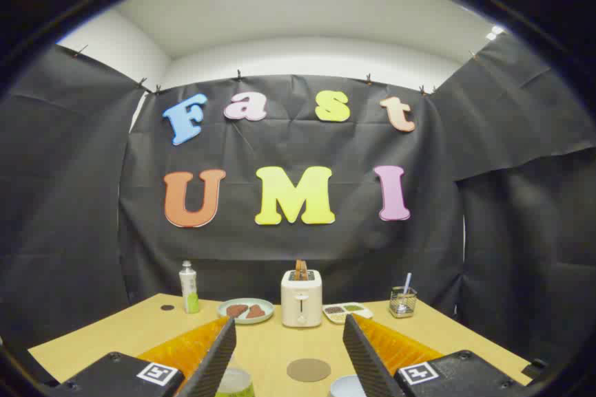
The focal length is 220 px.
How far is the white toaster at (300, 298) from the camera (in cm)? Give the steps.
Actual size ≈ 11.3 cm
Edges: (281, 298), (321, 298)
Size in pixels = 321 − 281 = 40 px
Distance = focal length × actual size ÷ size in pixels = 220 × 11.3 ÷ 40 = 62.1 cm
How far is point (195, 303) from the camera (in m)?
0.659
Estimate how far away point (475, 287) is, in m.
0.771
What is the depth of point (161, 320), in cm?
55.2
